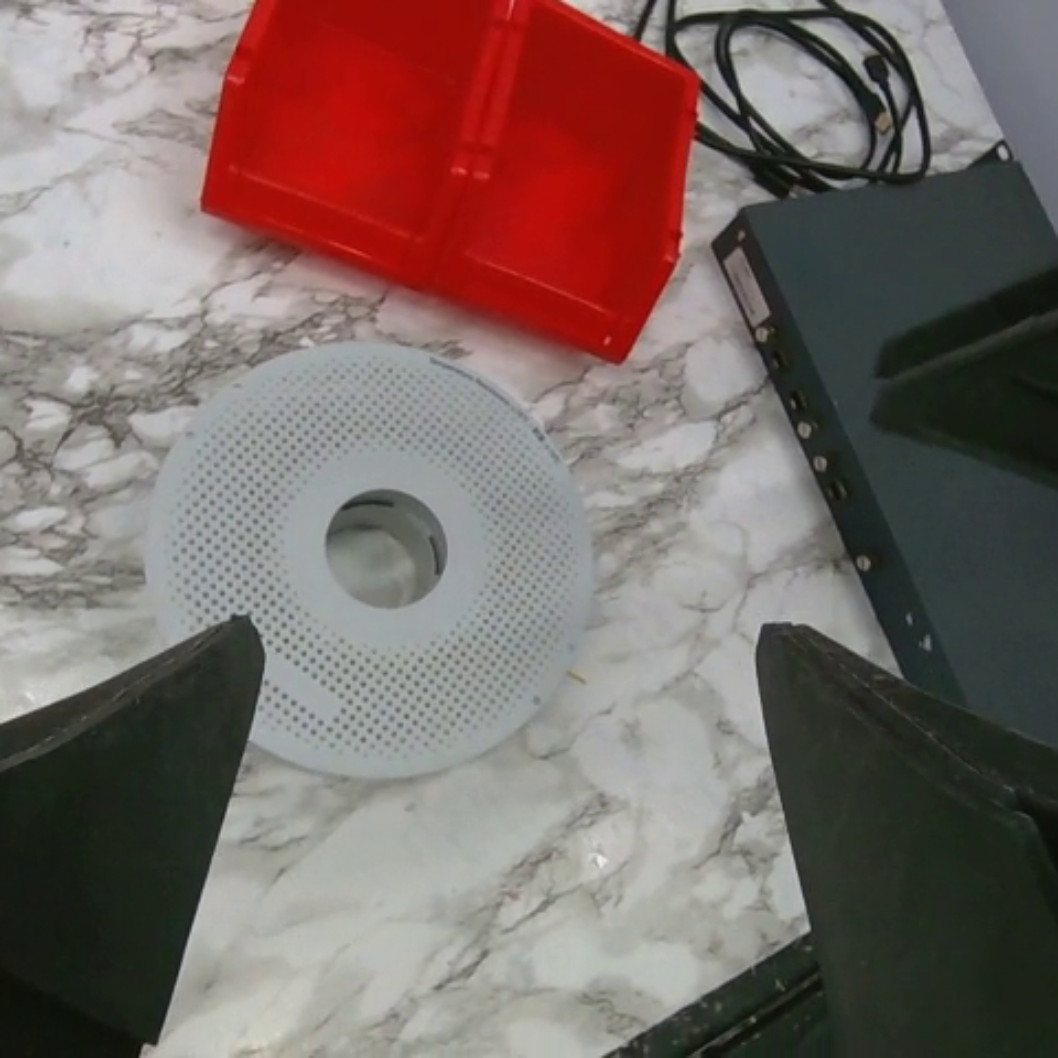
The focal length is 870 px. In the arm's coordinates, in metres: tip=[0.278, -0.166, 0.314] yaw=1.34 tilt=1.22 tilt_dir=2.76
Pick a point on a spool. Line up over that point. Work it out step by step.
Spool: at (371, 552)
Where the gripper would land: (326, 748)
Error right in the image ≈ 0.024 m
Error up in the image ≈ 0.105 m
Image right, in the arm's axes = (cos(yaw), sin(yaw)) = (cos(1.34), sin(1.34)) = (0.229, 0.973)
Image up, in the arm's axes = (-sin(yaw), cos(yaw)) = (-0.973, 0.229)
Move = error right · image right + error up · image up = 0.024 · (0.229, 0.973) + 0.105 · (-0.973, 0.229) = (-0.097, 0.047) m
Target = tip + move = (0.278, -0.166) + (-0.097, 0.047) = (0.181, -0.119) m
Distance to move = √((-0.097)² + 0.047²) = 0.108 m
Already lined up (within 0.02 m)? 0.108 ≥ 0.02, so no
